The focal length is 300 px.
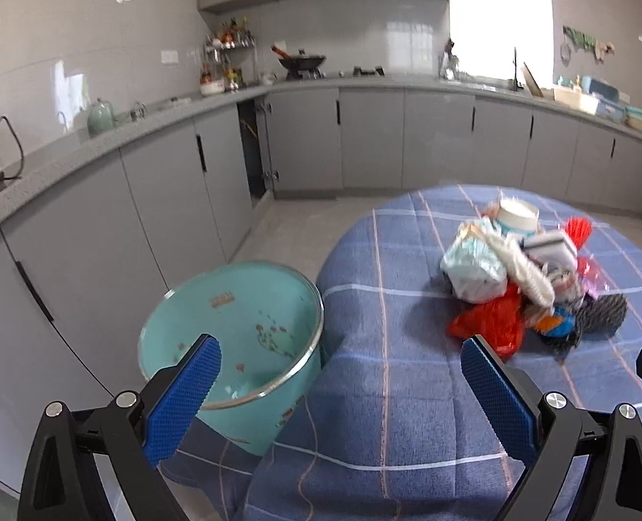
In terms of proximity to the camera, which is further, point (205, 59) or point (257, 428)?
point (205, 59)

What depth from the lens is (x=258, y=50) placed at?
6.096ft

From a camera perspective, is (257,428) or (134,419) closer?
(134,419)

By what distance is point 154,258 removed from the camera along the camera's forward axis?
80.2 centimetres

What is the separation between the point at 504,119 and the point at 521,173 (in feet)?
1.316

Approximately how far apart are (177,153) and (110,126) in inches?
19.12

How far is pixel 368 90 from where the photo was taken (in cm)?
150.0

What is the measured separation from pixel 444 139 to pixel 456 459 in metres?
1.800

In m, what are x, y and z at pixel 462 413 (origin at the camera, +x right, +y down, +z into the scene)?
(0.104, 0.116, 0.186)

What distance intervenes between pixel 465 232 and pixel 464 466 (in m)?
0.215

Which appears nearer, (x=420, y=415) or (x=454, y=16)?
(x=420, y=415)

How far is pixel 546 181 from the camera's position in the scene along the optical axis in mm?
1593

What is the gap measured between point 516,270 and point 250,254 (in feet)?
4.532

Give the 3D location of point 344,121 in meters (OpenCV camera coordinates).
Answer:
(0.128, -0.822, 1.631)

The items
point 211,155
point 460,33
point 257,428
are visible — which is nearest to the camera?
point 257,428

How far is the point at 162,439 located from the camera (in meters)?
0.062

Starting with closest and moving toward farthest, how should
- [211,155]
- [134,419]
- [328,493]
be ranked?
[134,419]
[328,493]
[211,155]

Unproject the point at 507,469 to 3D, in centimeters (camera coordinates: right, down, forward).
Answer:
(12.5, 14.6, 13.8)

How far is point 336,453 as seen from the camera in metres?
0.205

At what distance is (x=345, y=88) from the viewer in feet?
4.957

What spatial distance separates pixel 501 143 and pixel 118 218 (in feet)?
6.465

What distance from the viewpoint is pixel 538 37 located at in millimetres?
1390

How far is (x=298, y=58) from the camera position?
1.560m
